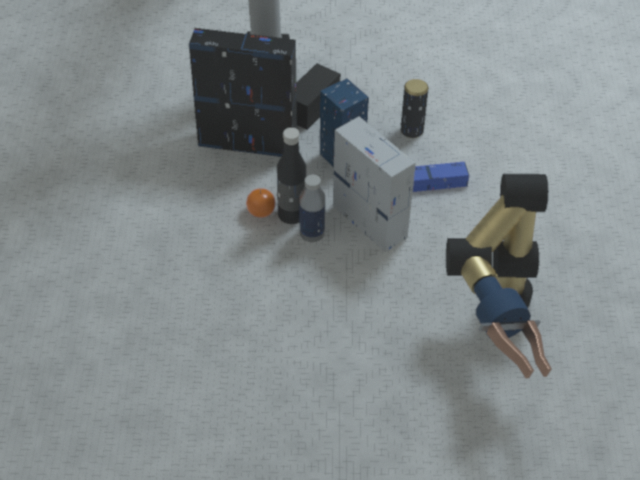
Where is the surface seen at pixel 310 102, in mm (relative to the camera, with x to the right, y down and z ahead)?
(-21, -300, 2530)

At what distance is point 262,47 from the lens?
2.316 metres

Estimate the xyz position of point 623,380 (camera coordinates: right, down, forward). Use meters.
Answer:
(0.563, 0.261, 2.149)

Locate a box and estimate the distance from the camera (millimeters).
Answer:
(243, 90), 2392 millimeters

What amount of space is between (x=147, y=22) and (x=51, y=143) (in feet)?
1.495

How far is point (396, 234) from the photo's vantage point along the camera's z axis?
2332mm

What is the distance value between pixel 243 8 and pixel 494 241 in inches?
42.47

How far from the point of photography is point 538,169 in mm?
2507

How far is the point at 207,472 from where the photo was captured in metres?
2.011

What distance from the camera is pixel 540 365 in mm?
1971

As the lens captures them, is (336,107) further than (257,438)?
Yes

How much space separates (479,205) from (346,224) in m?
0.286

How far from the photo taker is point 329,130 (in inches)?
95.98

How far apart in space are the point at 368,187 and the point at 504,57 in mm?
677

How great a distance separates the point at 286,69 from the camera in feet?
7.643

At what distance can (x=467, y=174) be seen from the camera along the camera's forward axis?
8.018 feet

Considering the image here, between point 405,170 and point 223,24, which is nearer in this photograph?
point 405,170

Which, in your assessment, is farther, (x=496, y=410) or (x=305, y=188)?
(x=305, y=188)
